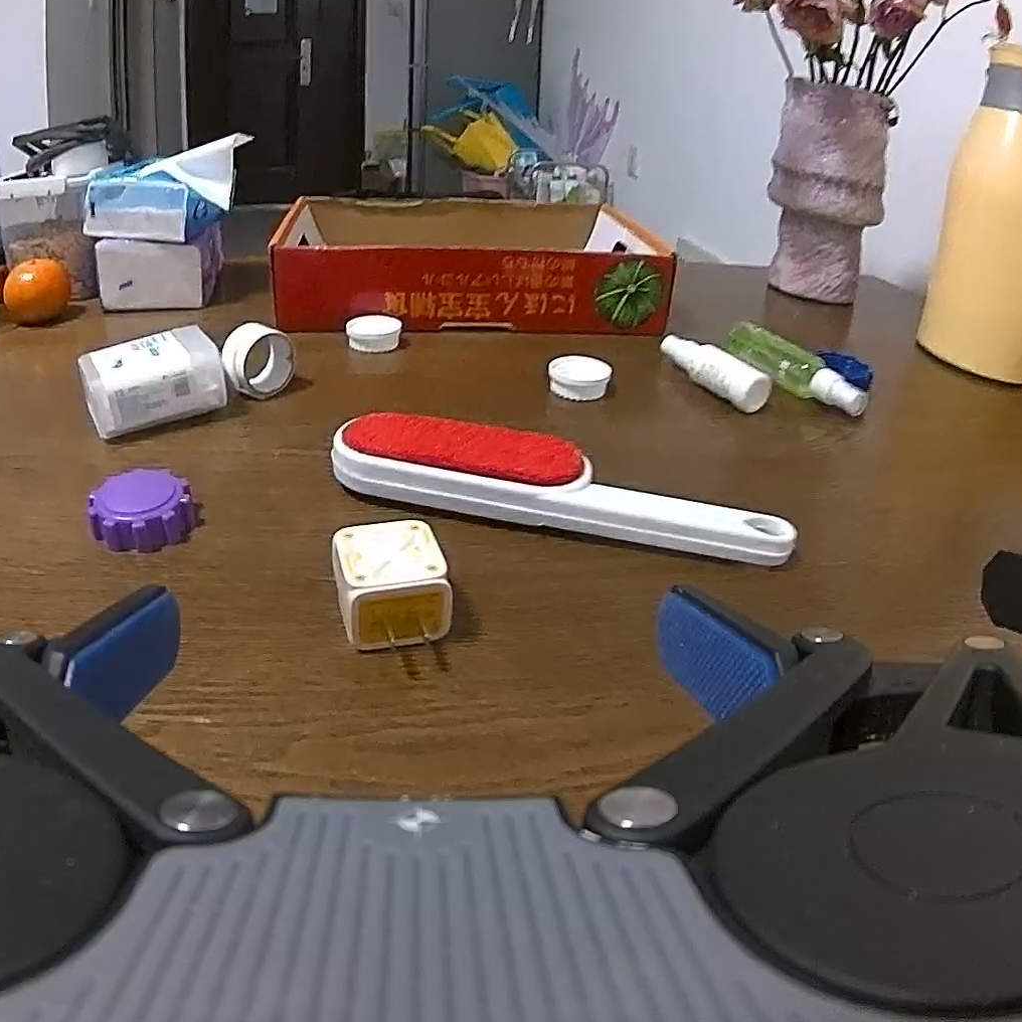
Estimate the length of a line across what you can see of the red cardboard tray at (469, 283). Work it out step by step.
True span: about 33.1 cm
Edge pixels: (268, 264), (676, 269)
Apparent span = sqrt((676 - 268)^2 + (269 - 264)^2) = 408 px
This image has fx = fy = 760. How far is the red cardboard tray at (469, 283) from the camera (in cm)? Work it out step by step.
Depth = focal length * true span / apparent span = 760 * 33.1 / 408 = 61.7 cm
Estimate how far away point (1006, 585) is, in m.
0.136
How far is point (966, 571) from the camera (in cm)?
31.7
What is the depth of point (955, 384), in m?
0.550
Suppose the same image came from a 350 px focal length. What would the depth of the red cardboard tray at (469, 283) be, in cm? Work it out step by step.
Depth = focal length * true span / apparent span = 350 * 33.1 / 408 = 28.4 cm
